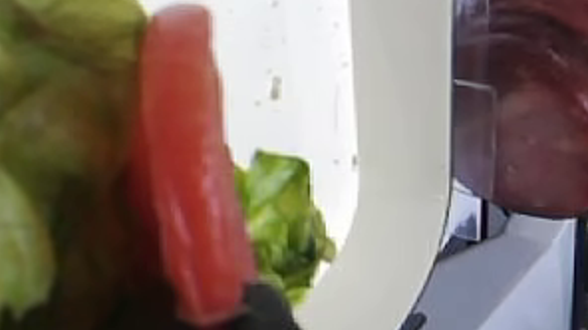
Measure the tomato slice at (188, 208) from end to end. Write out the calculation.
True size: about 3.7 cm
Edges: (154, 18), (210, 325)
Apparent size = sqrt((210 - 154)^2 + (325 - 18)^2) = 312 px
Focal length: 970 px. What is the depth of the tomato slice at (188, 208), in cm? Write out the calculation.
Distance = focal length * true size / apparent size = 970 * 3.7 / 312 = 11.5 cm
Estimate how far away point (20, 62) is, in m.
0.12
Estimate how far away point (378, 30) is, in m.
0.25
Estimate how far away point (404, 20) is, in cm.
24.3
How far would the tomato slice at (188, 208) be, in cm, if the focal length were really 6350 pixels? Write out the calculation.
Distance = focal length * true size / apparent size = 6350 * 3.7 / 312 = 75.3 cm
